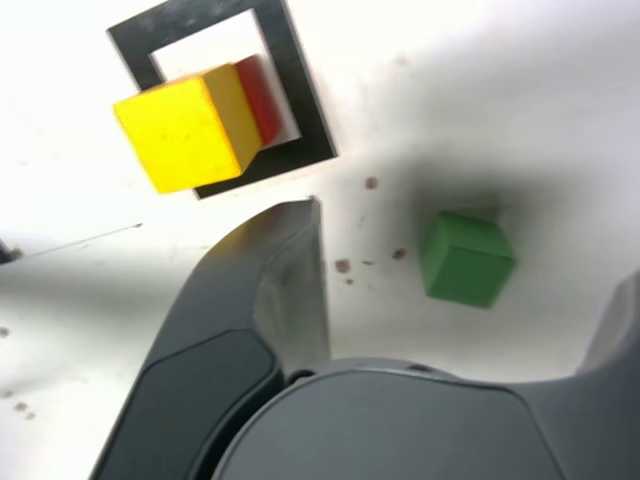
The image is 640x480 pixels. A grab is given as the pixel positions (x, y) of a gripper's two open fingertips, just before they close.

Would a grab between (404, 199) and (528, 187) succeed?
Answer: No

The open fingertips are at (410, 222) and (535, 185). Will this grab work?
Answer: No

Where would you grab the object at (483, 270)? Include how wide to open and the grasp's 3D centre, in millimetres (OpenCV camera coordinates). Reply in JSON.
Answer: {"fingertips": [[402, 284], [520, 207]], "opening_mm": 88, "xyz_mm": [90, 5, 248]}

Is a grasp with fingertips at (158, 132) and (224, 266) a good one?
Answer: No

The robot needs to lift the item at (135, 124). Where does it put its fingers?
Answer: [[171, 45], [239, 182]]

